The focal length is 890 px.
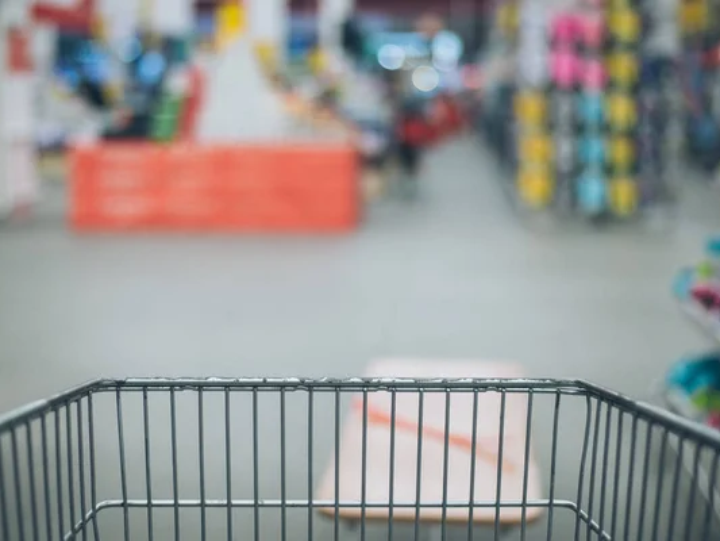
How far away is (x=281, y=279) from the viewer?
7042 millimetres

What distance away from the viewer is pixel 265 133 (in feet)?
35.8

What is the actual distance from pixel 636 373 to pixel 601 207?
17.1 ft

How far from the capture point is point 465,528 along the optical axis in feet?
9.38

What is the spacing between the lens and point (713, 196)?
12.5 meters

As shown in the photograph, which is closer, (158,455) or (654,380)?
(158,455)

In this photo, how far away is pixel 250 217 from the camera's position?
9.31 metres

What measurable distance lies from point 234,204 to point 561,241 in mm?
3361

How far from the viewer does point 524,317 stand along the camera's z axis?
235 inches

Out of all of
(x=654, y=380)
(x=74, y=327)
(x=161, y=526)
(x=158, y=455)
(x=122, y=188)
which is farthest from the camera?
(x=122, y=188)

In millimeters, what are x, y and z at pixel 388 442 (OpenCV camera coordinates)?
(80, 489, 2531)

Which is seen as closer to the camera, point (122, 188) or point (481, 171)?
point (122, 188)

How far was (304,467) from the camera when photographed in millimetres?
3438

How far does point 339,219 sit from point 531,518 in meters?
7.37

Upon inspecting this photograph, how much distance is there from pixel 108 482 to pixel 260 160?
6.28 metres

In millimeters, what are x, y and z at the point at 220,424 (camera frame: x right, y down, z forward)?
(-623, 687, 3985)

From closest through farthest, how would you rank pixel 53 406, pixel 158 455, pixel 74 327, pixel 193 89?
pixel 53 406, pixel 158 455, pixel 74 327, pixel 193 89

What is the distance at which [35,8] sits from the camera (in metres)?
9.87

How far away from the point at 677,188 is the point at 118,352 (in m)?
7.02

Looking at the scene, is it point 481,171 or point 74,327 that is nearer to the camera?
point 74,327

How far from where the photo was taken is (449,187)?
13633 mm

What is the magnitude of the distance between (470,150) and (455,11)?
10.6 metres

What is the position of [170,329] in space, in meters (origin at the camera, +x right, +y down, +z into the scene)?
(-1.19, 0.37, 5.57)
